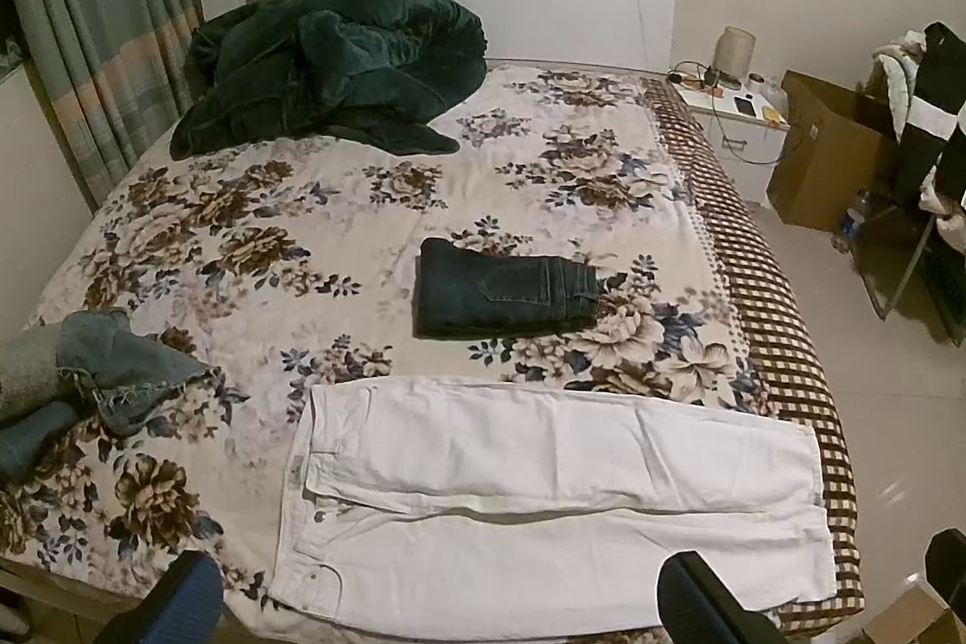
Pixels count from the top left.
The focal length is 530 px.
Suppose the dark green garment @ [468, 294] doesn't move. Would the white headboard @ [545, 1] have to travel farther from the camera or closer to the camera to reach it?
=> closer
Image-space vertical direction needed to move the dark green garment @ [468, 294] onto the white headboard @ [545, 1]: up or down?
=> up
